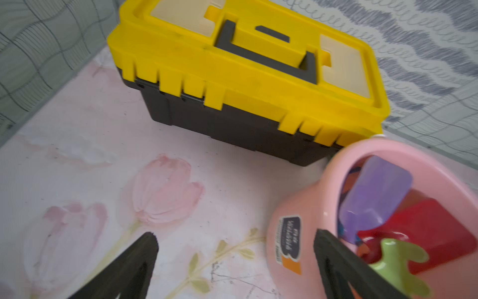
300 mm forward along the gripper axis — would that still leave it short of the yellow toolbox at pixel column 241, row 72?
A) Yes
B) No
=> B) No
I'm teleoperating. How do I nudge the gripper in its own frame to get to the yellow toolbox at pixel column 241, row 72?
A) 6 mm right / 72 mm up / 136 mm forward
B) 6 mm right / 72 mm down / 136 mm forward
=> A) 6 mm right / 72 mm up / 136 mm forward
